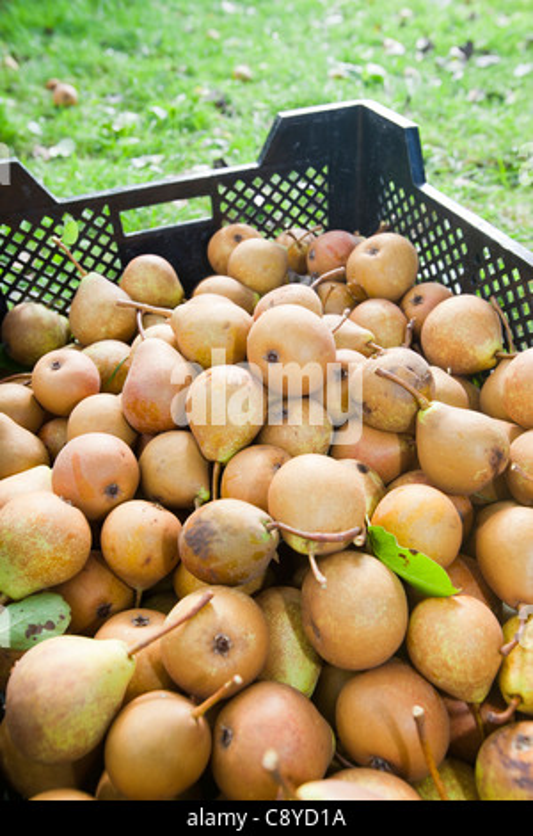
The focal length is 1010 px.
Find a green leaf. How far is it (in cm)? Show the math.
Position in the image: (411, 564)
Endpoints: (368, 532), (453, 594)
Apparent size = sqrt((453 - 368)^2 + (594 - 532)^2) = 105 px
Real size: about 5.6 cm
Distance = focal length * real size / apparent size = 1010 * 5.6 / 105 = 53.9 cm
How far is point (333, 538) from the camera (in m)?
0.52
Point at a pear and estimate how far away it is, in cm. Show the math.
Position in the image: (457, 443)
Endpoints: (382, 369), (491, 481)
Apparent size = sqrt((491 - 382)^2 + (481 - 369)^2) = 156 px
Real size: about 8.9 cm
Distance = focal length * real size / apparent size = 1010 * 8.9 / 156 = 57.6 cm
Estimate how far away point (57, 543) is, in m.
0.56
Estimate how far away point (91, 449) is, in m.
0.59
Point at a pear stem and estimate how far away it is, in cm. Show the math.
Position in the image: (429, 751)
Endpoints: (414, 707), (443, 799)
Apparent size = sqrt((443 - 414)^2 + (799 - 707)^2) = 96 px
Real size: about 4.6 cm
Distance = focal length * real size / apparent size = 1010 * 4.6 / 96 = 48.4 cm
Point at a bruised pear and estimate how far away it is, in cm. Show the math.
Position in the image: (228, 541)
Endpoints: (180, 545), (278, 539)
Apparent size = sqrt((278 - 180)^2 + (545 - 539)^2) = 98 px
Real size: about 5.1 cm
Distance = focal length * real size / apparent size = 1010 * 5.1 / 98 = 52.6 cm
